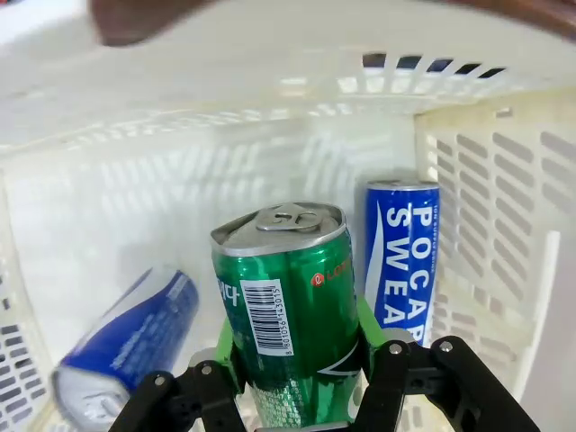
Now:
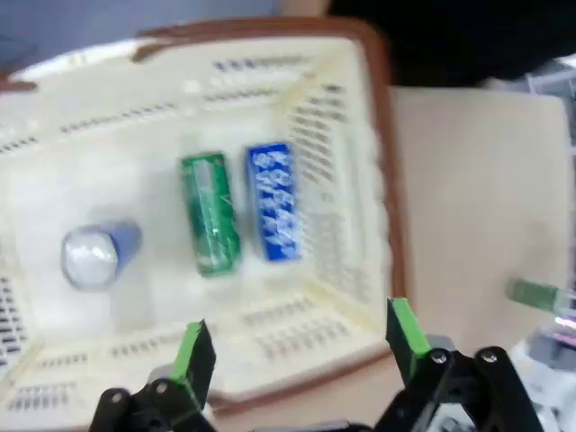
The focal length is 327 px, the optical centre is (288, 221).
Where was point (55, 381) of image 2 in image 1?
out of view
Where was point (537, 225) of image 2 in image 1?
out of view
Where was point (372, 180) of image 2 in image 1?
out of view
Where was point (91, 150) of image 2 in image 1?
[120, 163]
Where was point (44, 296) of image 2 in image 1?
[64, 346]
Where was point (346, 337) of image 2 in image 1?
out of view
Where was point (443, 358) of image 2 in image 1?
on the gripper
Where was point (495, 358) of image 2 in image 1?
on the gripper
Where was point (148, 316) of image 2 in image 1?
hidden
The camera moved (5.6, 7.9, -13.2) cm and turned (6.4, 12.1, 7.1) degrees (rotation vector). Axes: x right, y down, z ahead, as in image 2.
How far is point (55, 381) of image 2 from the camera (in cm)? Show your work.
Same point in image 1: out of view, so can't triangulate
Depth by eye ≈ 23.1 cm
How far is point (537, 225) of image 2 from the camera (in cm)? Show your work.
Same point in image 1: out of view, so can't triangulate
Depth by eye ≈ 59.4 cm
